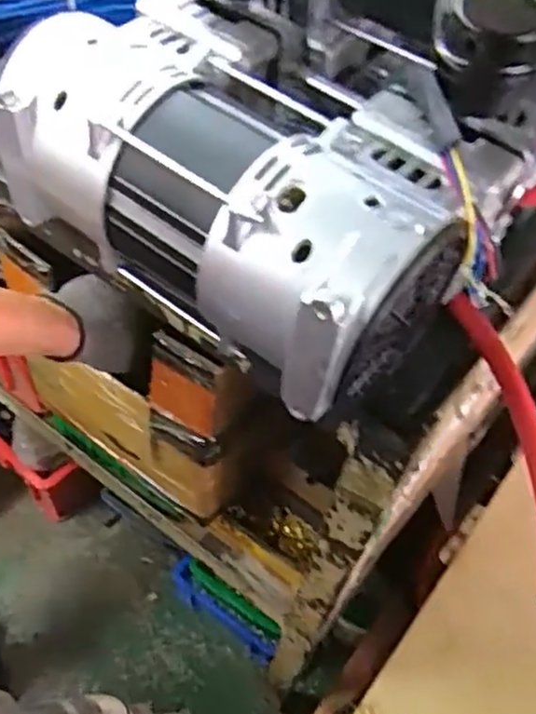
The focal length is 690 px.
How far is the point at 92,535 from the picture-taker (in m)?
1.155

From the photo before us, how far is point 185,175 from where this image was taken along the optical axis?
0.391m

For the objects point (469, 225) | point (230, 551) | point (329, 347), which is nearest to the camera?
point (329, 347)

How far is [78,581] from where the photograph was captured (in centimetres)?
111.9

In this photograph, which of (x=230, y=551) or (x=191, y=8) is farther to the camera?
(x=230, y=551)

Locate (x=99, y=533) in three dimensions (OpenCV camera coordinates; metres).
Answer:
(-0.293, 0.308, 1.155)

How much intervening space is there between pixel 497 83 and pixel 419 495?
0.528 metres

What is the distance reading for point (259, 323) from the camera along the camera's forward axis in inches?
15.64

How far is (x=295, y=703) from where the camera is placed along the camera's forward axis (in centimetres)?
101.9

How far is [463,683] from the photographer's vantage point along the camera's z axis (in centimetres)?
70.0

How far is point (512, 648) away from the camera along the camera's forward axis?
0.707m

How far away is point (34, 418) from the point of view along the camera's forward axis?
899 mm

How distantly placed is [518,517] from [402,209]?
577mm

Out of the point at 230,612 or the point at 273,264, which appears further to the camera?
the point at 230,612

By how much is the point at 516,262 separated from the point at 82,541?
88.3 centimetres

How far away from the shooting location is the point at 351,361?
1.251 ft

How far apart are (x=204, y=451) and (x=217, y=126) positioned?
0.305 m

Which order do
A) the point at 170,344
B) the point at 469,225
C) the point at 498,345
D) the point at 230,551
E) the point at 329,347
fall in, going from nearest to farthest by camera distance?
the point at 329,347 < the point at 469,225 < the point at 498,345 < the point at 170,344 < the point at 230,551

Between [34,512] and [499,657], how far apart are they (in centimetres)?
80.8

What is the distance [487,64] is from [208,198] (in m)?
0.175

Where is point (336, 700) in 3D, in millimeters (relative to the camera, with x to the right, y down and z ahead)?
(91, 461, 888)

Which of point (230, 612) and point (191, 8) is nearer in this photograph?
point (191, 8)

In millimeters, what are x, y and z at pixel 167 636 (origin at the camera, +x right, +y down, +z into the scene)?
(-163, 453, 1067)
